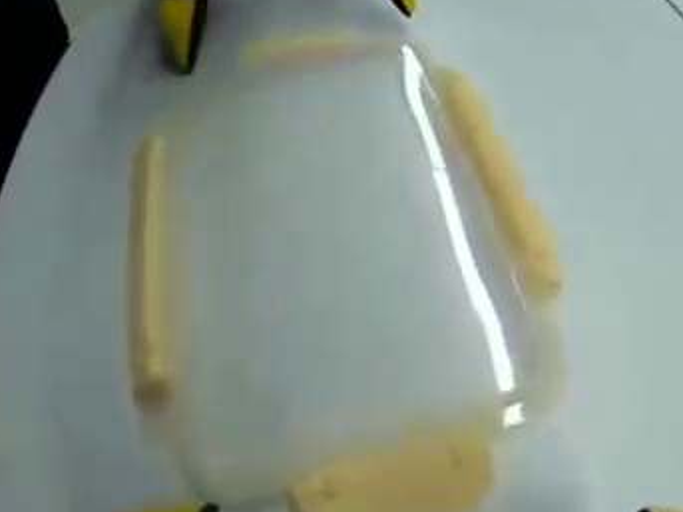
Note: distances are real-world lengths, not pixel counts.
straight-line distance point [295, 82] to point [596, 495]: 22.8 centimetres
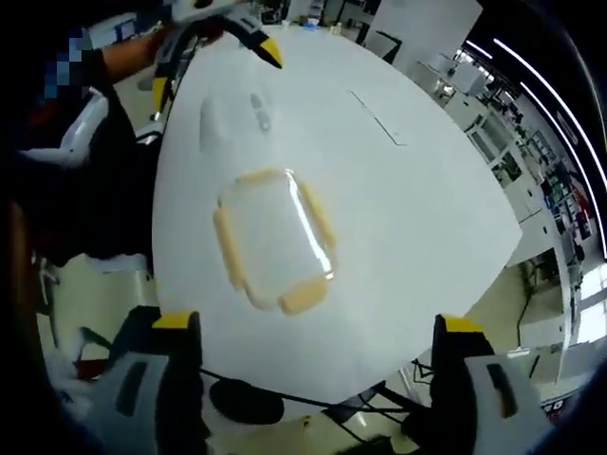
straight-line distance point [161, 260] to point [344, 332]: 29.9 centimetres
